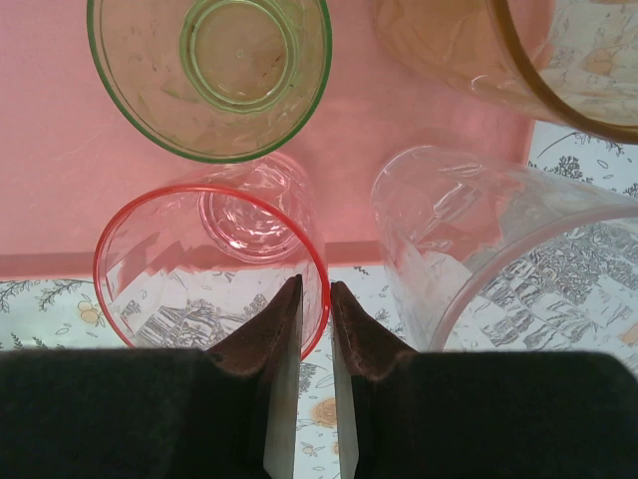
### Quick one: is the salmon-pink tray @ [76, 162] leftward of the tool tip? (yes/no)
Yes.

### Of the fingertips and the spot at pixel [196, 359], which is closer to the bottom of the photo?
The spot at pixel [196, 359].

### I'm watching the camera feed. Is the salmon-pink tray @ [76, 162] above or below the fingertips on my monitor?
Above.

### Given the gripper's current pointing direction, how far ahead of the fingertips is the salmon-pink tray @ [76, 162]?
About 3.2 inches.

